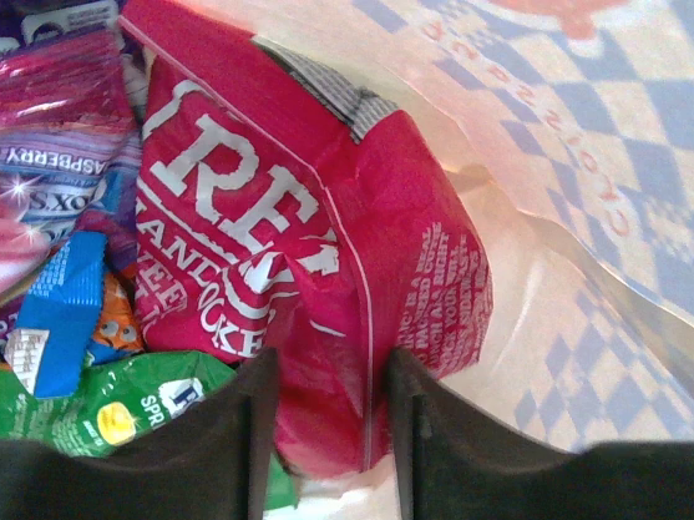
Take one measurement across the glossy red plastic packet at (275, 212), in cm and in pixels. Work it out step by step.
Physical span: about 10.8 cm
Endpoints: (160, 349), (375, 94)
Span in pixels = sqrt((375 - 160)^2 + (349 - 94)^2) = 334 px
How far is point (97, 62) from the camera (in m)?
0.142
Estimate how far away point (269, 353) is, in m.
0.136
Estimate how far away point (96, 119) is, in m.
0.148
